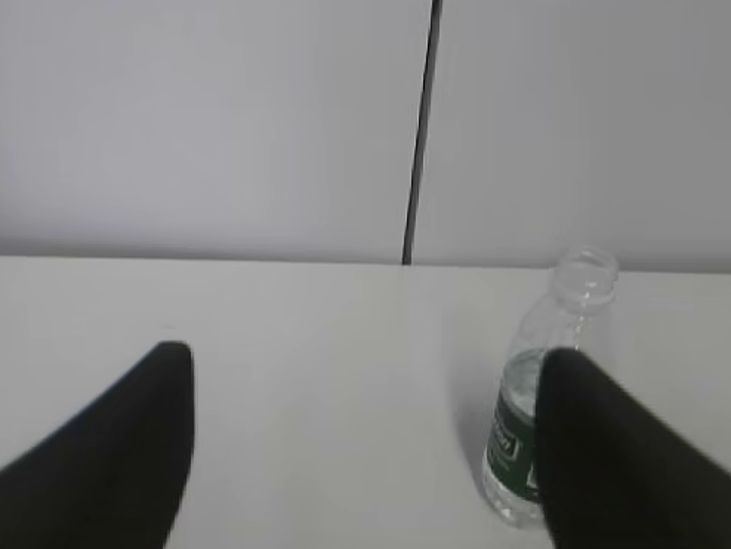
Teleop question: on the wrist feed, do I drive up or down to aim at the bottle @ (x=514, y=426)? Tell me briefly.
Down in the wrist-cam view.
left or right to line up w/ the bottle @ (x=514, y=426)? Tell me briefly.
The bottle @ (x=514, y=426)? right.
